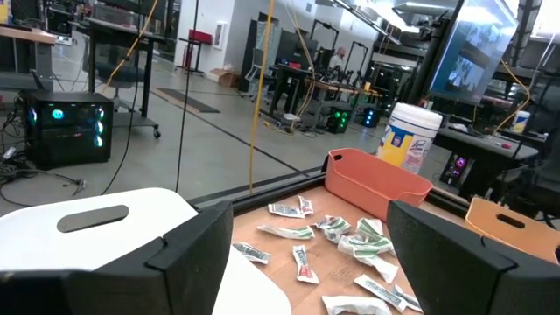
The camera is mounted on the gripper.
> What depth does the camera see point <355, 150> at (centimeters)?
Depth: 66.1 centimeters.
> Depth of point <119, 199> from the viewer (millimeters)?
263 millimeters or so.
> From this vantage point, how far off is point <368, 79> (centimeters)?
The depth is 482.8 centimeters.
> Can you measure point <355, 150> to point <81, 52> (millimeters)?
3630 millimeters or so.
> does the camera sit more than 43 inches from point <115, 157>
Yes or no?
Yes.
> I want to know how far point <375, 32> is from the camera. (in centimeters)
493.8 centimeters.
